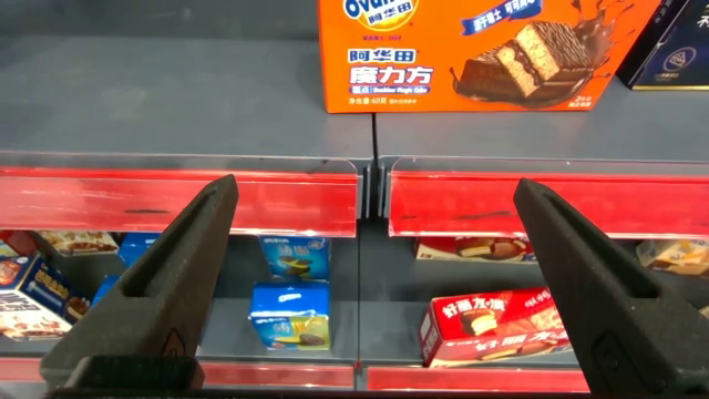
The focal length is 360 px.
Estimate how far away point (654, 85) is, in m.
0.25
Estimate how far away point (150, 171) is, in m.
0.21
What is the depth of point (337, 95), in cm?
22.4
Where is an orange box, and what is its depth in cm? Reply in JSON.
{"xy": [460, 55], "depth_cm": 20.5}
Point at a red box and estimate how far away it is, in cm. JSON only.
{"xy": [500, 326], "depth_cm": 45.3}
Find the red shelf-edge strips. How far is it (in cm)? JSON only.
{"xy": [266, 200], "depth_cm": 21.5}
